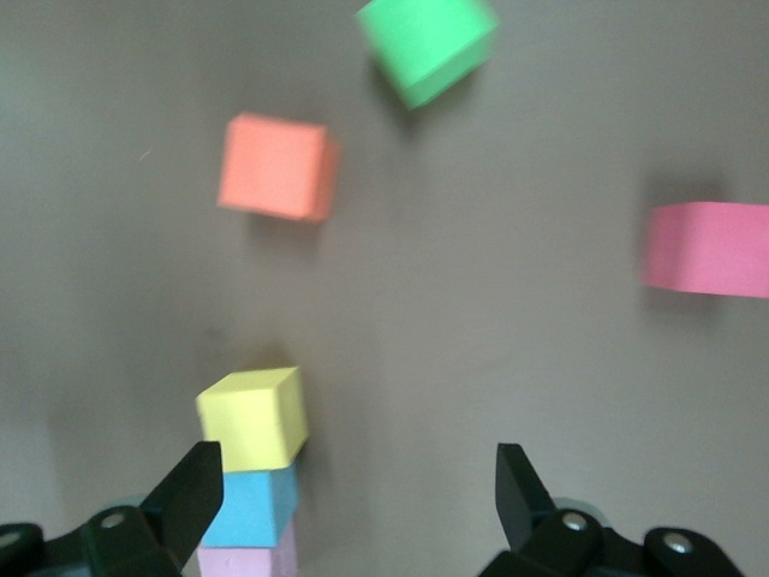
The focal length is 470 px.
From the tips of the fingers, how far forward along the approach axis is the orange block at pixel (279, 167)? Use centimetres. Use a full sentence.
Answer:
The fingertips would draw even with the orange block at pixel (279, 167) after a forward move of 16.8 cm.
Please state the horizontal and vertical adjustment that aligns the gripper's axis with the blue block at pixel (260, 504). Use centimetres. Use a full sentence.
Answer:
To line the gripper up with the blue block at pixel (260, 504) in its own frame, it should move 8.7 cm left and 11.3 cm down.
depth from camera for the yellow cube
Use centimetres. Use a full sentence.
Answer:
The z-distance from the camera to the yellow cube is 34.2 cm.
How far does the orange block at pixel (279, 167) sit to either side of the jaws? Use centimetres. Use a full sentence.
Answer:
The side offset from the fingertips to the orange block at pixel (279, 167) works out to 6.5 cm left.
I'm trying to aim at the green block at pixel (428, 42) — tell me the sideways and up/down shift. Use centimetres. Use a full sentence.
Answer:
For the TCP to aim directly at the green block at pixel (428, 42), the required in-plane correction is 3.6 cm right and 21.3 cm up.
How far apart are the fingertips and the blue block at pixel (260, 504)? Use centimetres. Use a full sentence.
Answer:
The Euclidean distance from the gripper fingertips to the blue block at pixel (260, 504) is 22.8 cm.
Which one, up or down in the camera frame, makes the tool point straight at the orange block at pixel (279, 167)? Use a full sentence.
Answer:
In the gripper's camera frame, the direction toward the orange block at pixel (279, 167) is up.
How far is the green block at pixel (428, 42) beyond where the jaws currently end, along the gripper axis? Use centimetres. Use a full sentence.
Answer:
Looking down the gripper's axis, the fingertips are behind the green block at pixel (428, 42) by 15.7 cm.
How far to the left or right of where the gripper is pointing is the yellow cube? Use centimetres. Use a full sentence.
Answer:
The sideways correction needed to align the end effector with the yellow cube is 9.0 cm left.
